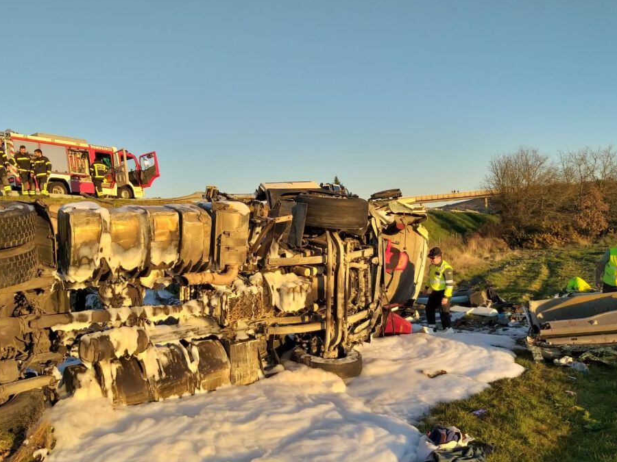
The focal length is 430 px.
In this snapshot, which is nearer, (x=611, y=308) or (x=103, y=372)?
(x=103, y=372)

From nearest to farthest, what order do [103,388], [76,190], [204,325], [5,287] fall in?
[5,287] < [103,388] < [204,325] < [76,190]

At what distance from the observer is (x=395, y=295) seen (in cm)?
784

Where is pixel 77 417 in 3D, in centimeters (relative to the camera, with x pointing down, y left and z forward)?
(133, 165, 303)

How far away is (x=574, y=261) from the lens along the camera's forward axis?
15.8m

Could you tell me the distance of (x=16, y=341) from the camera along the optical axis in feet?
9.74

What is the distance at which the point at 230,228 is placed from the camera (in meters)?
4.05

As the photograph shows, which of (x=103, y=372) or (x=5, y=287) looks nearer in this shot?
(x=5, y=287)

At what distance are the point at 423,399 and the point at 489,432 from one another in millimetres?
749

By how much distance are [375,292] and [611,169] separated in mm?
28579

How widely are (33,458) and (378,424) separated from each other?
2439mm

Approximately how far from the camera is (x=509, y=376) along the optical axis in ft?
16.4

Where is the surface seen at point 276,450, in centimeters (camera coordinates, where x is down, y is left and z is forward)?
(152, 22, 299)

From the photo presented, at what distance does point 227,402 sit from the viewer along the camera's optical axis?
3654mm

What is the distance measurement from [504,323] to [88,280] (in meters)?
6.92

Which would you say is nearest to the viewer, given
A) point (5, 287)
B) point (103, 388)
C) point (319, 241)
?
point (5, 287)

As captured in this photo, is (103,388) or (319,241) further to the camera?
(319,241)

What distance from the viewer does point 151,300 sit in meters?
5.35

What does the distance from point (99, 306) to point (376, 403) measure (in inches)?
120

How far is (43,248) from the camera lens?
10.7 ft

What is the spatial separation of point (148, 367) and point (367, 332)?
297cm

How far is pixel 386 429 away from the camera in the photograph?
11.2ft

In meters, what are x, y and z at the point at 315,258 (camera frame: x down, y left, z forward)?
(0.31, -0.07, 4.83)
